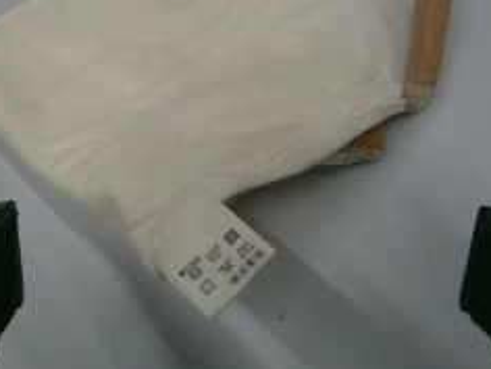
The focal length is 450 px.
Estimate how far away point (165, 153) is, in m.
0.122
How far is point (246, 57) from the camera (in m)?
0.150
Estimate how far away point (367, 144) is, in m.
0.131
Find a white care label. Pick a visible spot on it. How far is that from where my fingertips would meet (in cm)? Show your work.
Where the fingertips would meet: pixel (230, 207), depth ≈ 11.2 cm
White care label: pixel (215, 253), depth ≈ 9.4 cm
Forward = object depth - fingertip depth = 9.4 - 11.2 = -1.8 cm
Right of the fingertips ≈ -0.5 cm
Down from the fingertips ≈ 0.8 cm
Distance = √(forward² + right² + down²) = √((-1.8)² + (-0.5)² + 0.8²) = 2.0 cm
